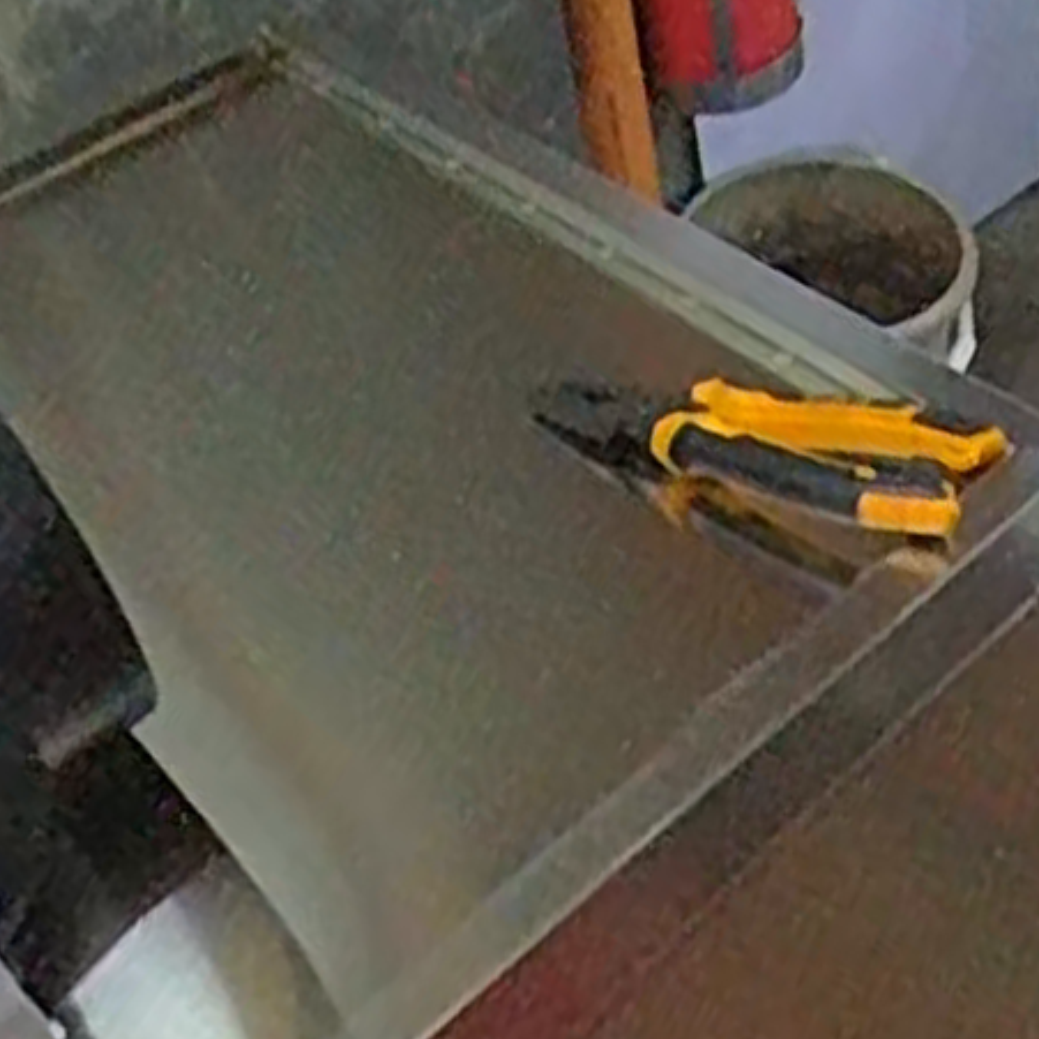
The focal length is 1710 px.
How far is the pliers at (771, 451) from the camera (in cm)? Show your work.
Edges: (542, 401), (964, 490)
Actual size parallel to the image plane ≈ 14.3 cm
Size in pixels = √((964 - 542)² + (490 - 401)²) = 431 px
Depth = focal length · actual size / size in pixels = 1710 · 14.3 / 431 = 56.7 cm
